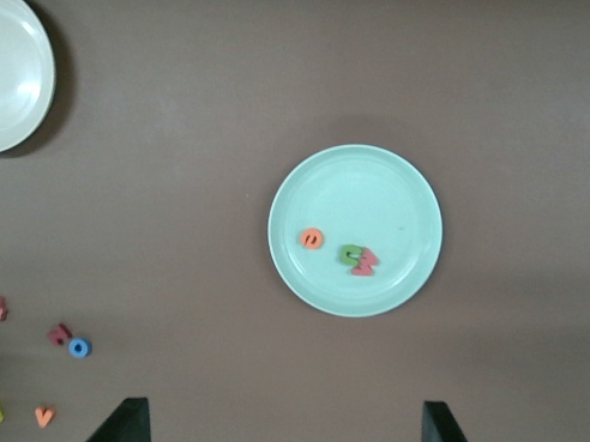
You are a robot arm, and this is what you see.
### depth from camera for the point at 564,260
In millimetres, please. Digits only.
524

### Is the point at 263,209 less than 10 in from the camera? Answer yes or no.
no

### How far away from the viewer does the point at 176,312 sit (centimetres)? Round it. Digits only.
59

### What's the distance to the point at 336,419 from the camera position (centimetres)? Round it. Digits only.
58

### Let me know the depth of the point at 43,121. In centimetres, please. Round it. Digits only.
59

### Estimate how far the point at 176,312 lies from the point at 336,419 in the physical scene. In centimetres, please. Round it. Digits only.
25

